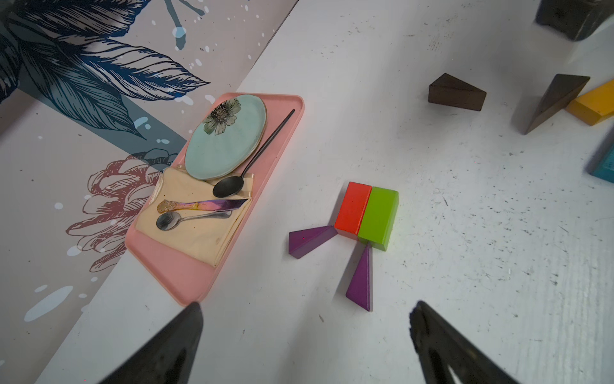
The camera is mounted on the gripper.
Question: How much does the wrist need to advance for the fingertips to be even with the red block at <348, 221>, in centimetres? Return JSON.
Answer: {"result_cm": 14.6}

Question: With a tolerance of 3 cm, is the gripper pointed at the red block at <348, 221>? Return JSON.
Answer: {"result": false}

